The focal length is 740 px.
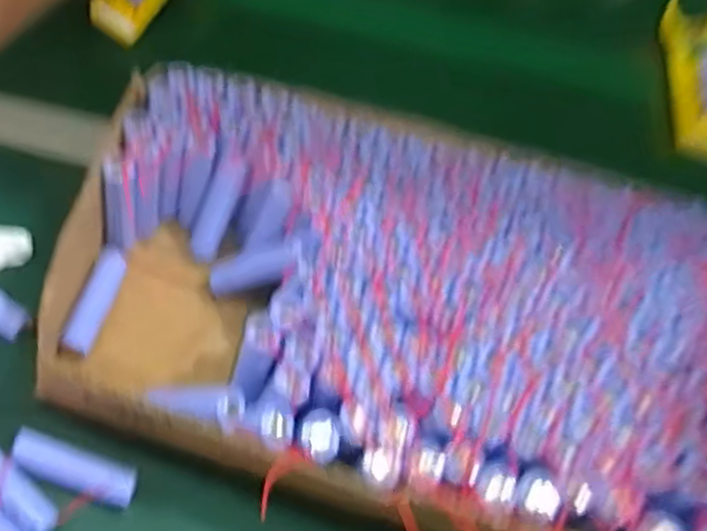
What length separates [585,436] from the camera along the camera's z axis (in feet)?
1.28

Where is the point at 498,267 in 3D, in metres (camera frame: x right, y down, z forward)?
(0.074, 0.000, 0.436)

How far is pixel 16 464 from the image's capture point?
1.145 ft

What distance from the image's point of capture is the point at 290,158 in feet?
1.42

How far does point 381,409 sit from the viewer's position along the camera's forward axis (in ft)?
1.21

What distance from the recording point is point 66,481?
13.91 inches

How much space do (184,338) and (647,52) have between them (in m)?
0.51

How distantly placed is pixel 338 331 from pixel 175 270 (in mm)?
119

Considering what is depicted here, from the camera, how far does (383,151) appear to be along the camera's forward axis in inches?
18.08

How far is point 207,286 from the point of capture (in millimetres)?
447

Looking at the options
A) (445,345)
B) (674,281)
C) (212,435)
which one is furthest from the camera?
(674,281)

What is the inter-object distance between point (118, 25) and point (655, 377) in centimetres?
43.2

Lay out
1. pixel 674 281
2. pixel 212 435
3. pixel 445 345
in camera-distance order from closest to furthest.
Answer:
pixel 212 435, pixel 445 345, pixel 674 281

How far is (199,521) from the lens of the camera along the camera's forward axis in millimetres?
384

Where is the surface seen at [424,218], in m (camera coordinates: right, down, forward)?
(0.036, -0.028, 0.442)

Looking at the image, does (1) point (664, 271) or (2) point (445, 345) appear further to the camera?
(1) point (664, 271)

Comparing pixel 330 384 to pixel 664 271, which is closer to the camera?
pixel 330 384

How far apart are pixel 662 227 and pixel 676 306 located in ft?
0.17

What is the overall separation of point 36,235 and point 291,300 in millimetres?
177

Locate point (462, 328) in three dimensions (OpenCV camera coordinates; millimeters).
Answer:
(51, 32, 407)

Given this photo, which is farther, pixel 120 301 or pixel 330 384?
pixel 120 301

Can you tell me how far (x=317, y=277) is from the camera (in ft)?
1.31

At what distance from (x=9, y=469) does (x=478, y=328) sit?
9.90 inches
